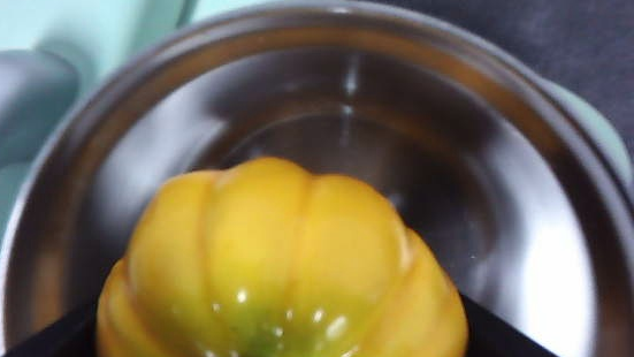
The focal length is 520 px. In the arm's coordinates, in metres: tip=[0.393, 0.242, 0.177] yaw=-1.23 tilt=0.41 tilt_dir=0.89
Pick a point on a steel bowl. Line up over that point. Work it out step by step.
Steel bowl: at (359, 58)
Spot straight below the gripper: (278, 307)
Offset right in the image: about 0.015 m
Offset up in the image: about 0.065 m
Image right, in the arm's axes = (cos(yaw), sin(yaw)) = (cos(-1.23), sin(-1.23)) = (0.334, -0.942)
Image up, in the arm's axes = (-sin(yaw), cos(yaw)) = (0.942, 0.334)
Move = offset right * image right + offset up * image up = 0.015 * (0.334, -0.942) + 0.065 * (0.942, 0.334) = (0.066, 0.008) m
Goal = tip + move = (0.393, 0.242) + (0.066, 0.008) = (0.459, 0.250) m
Length of the move = sqrt(0.066^2 + 0.008^2) = 0.066 m
Lined up already (within 0.02 m)? 0.066 >= 0.02, so no
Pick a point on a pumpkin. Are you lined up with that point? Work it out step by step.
Pumpkin: at (282, 288)
Spot straight below the gripper: (278, 307)
Offset right in the image: about 0.009 m
Offset up in the image: about 0.015 m
Image right, in the arm's axes = (cos(yaw), sin(yaw)) = (cos(-1.23), sin(-1.23)) = (0.334, -0.942)
Image up, in the arm's axes = (-sin(yaw), cos(yaw)) = (0.942, 0.334)
Move = offset right * image right + offset up * image up = 0.009 * (0.334, -0.942) + 0.015 * (0.942, 0.334) = (0.017, -0.003) m
Goal = tip + move = (0.393, 0.242) + (0.017, -0.003) = (0.410, 0.239) m
Length of the move = sqrt(0.017^2 + (-0.003)^2) = 0.017 m
Lined up (within 0.02 m)? 0.017 < 0.02, so yes
